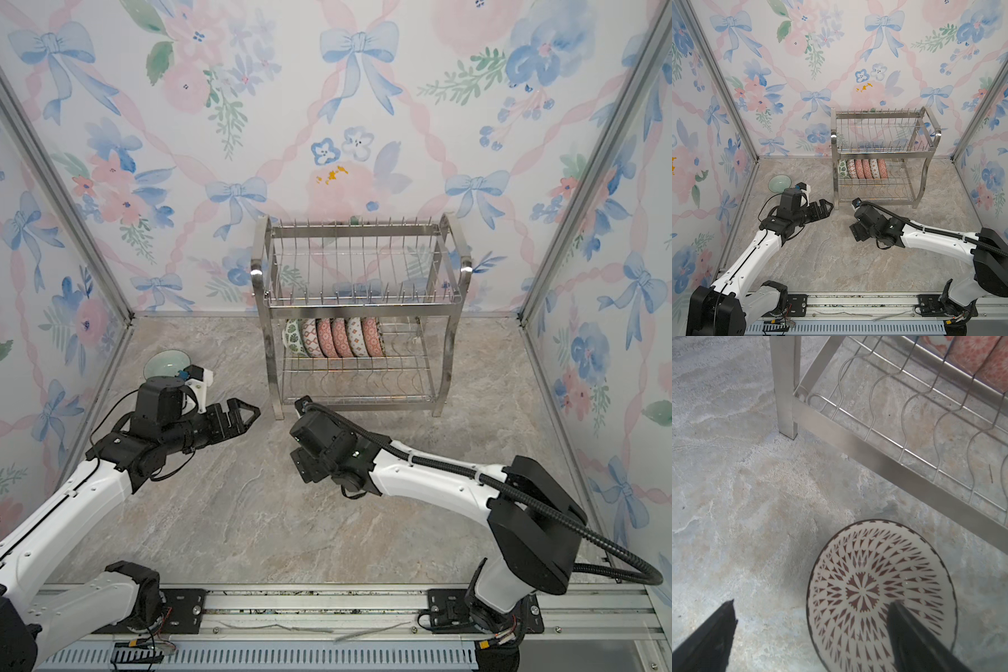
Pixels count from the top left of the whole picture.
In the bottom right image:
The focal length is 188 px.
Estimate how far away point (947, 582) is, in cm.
14.7
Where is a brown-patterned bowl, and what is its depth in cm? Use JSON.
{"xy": [859, 568], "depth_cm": 18.8}
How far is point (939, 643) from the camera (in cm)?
6.5
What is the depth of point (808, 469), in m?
0.216
